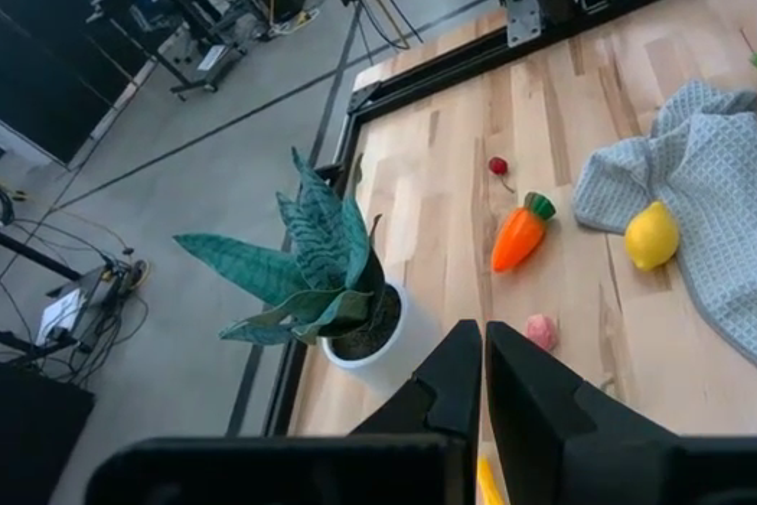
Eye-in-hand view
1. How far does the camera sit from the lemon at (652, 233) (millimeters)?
396
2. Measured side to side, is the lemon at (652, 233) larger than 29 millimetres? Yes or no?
yes
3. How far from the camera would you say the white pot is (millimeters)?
439
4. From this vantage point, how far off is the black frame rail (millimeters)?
721
